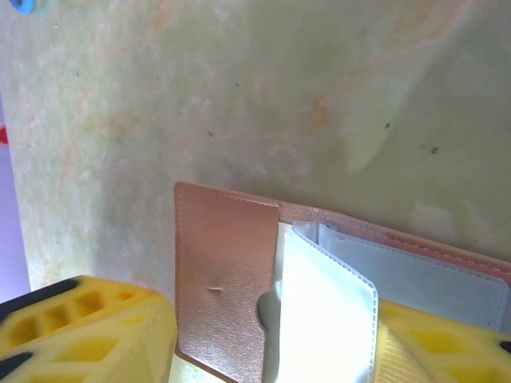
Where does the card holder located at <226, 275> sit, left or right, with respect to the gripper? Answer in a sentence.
For alignment with the card holder located at <226, 275>, the direction of travel is left.

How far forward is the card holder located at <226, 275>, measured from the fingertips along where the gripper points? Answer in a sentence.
To be level with the card holder located at <226, 275>, the gripper must still advance 6.1 centimetres.

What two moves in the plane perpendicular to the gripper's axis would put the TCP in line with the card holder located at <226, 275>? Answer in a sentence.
Aligning the claw with the card holder located at <226, 275> in the end effector's frame takes 1.8 centimetres left and 3.6 centimetres down.

